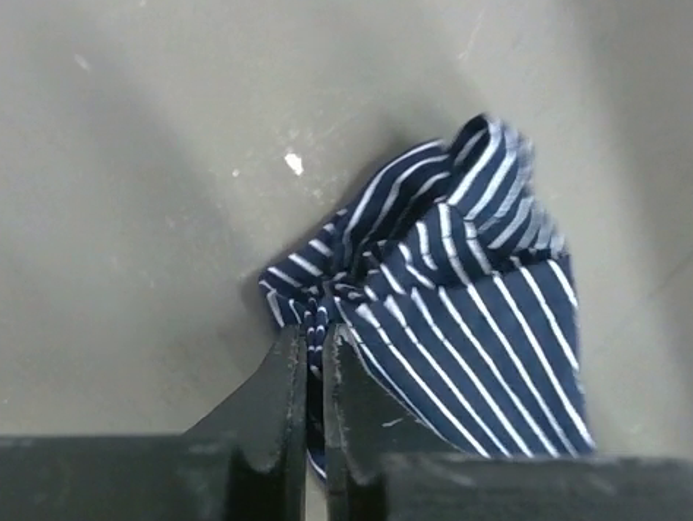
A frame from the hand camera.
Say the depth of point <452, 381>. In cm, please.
approximately 16.4 centimetres
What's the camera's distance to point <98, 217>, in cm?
approximately 14.0 centimetres
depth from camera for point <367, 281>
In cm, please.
approximately 15.5 centimetres
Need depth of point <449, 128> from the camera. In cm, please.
approximately 18.2 centimetres
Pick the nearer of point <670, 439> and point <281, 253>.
point <281, 253>
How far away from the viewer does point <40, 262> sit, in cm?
approximately 13.5 centimetres
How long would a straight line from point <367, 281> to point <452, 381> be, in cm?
approximately 3.9 centimetres
